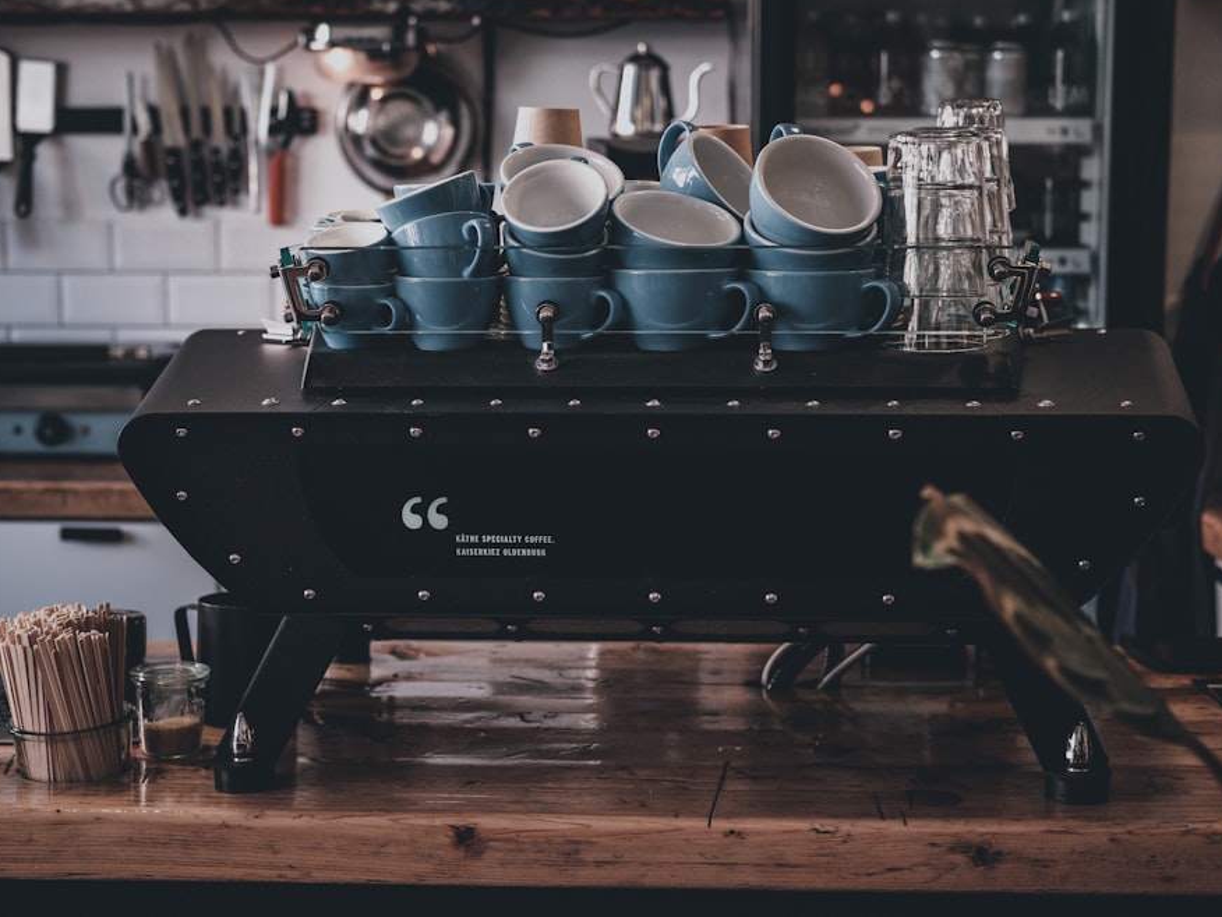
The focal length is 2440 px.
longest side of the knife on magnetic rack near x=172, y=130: 26.9 cm.
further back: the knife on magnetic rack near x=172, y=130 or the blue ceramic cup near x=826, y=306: The knife on magnetic rack.
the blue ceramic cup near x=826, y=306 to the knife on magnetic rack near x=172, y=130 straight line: 218.3 cm.
